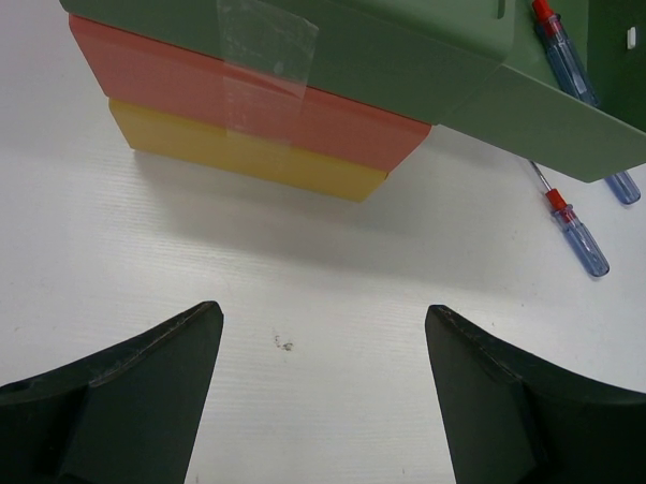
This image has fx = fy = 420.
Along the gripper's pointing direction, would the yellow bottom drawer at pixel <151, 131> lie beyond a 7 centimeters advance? Yes
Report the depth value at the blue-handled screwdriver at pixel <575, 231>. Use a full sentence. Seen from the camera, the blue-handled screwdriver at pixel <575, 231> lies at a depth of 42.6 centimeters.
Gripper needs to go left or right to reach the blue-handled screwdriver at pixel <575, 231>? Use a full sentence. Relative to my fingers, the blue-handled screwdriver at pixel <575, 231> is on my right.
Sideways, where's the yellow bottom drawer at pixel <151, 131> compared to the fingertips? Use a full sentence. Lining my fingers up with the yellow bottom drawer at pixel <151, 131> takes a sideways move of 12.6 centimeters left.
